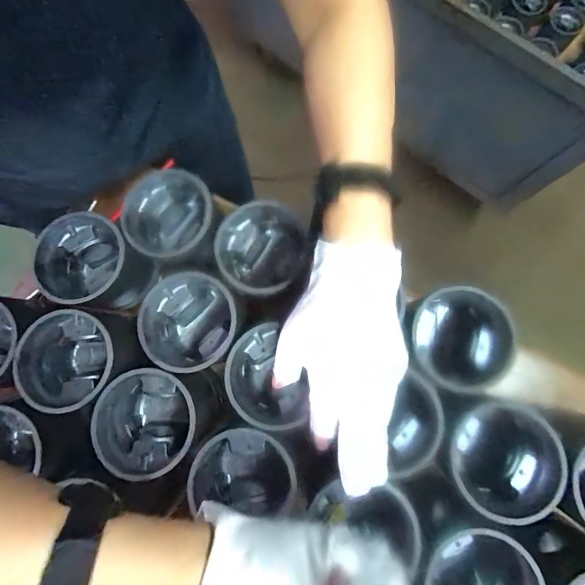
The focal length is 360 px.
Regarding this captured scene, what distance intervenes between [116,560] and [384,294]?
22.4 centimetres

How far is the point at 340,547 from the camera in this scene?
256 mm

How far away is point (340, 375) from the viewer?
0.29 m

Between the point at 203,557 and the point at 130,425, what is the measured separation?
189 mm

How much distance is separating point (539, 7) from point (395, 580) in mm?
1329

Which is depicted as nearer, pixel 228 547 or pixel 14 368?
pixel 228 547

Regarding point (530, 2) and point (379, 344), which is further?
point (530, 2)

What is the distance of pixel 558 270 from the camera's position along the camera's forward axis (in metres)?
1.68

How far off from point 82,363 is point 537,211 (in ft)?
6.55

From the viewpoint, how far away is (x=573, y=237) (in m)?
1.61

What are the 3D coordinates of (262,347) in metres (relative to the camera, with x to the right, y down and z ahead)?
(-0.028, 0.050, 0.353)

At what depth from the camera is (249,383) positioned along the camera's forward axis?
1.293ft

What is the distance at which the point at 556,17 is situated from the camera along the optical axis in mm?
948

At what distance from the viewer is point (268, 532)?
25.1 cm

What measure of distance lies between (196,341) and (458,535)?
0.976 ft

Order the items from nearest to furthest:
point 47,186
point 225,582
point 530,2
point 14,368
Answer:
point 225,582
point 14,368
point 47,186
point 530,2

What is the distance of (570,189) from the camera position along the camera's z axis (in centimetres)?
157.3

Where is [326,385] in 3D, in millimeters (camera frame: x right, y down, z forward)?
(27, 71, 294)

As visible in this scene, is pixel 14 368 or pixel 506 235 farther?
pixel 506 235

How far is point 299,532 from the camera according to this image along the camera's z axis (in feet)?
0.84

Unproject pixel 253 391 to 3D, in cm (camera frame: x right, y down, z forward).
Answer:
(-4.0, 10.1, 39.4)

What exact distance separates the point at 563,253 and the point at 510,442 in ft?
5.59

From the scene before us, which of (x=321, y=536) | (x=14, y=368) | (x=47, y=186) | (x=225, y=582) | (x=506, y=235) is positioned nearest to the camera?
(x=225, y=582)
